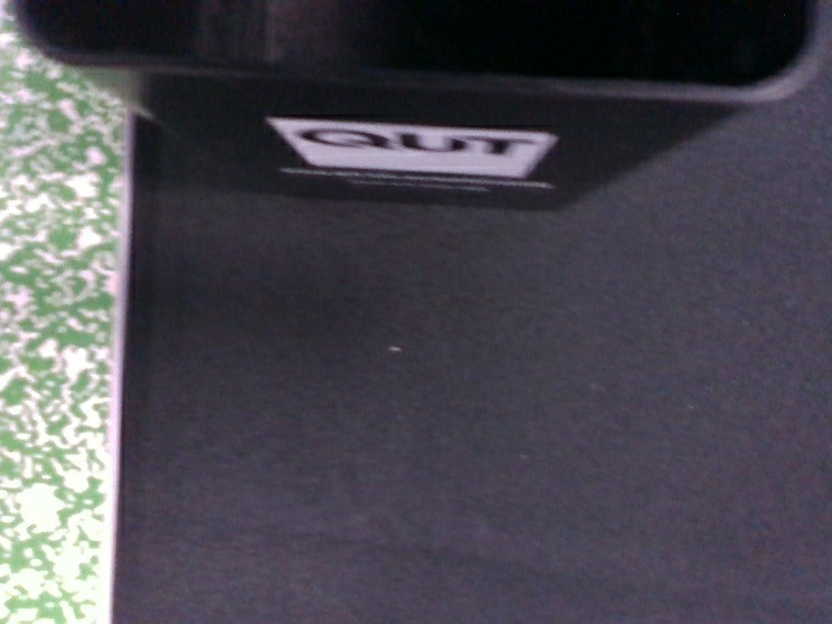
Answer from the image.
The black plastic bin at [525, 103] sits 4.0in from the camera.
